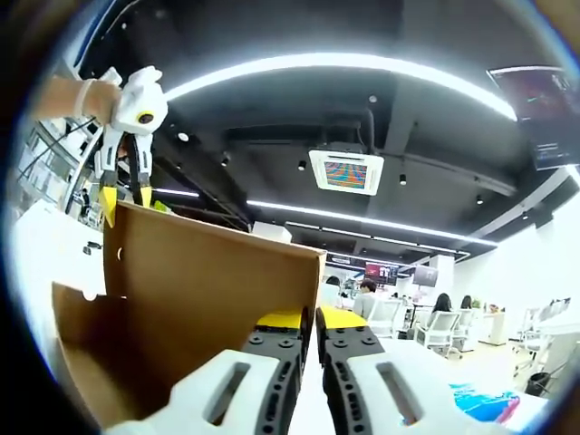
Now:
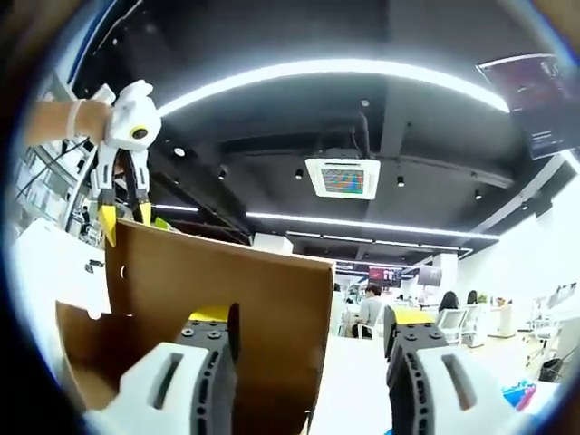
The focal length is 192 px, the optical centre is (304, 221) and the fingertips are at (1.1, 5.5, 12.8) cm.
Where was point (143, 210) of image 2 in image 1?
[144, 193]
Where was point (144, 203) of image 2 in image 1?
[145, 187]
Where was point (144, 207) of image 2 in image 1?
[145, 191]
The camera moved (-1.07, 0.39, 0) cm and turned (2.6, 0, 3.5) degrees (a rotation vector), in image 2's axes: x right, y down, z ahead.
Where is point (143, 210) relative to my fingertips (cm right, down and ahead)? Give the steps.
Match in image 1: (144, 193)
Lens distortion: too large to triangulate
Depth ≈ 18.9 cm
Right of the camera ≈ -21.6 cm
Down from the camera ≈ -1.4 cm
Offset = (right, down, depth) - fingertips = (-21.6, -1.4, 18.9) - (1.1, 5.5, 12.8) = (-22.7, -6.9, 6.1) cm
If I closed now, would that point be between the fingertips? no
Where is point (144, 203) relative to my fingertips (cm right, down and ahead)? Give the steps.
Match in image 1: (145, 187)
Lens distortion: too large to triangulate
Depth ≈ 19.4 cm
Right of the camera ≈ -22.0 cm
Down from the camera ≈ -2.4 cm
Offset = (right, down, depth) - fingertips = (-22.0, -2.4, 19.4) - (1.1, 5.5, 12.8) = (-23.1, -7.9, 6.6) cm
If I closed now, would that point be between the fingertips? no
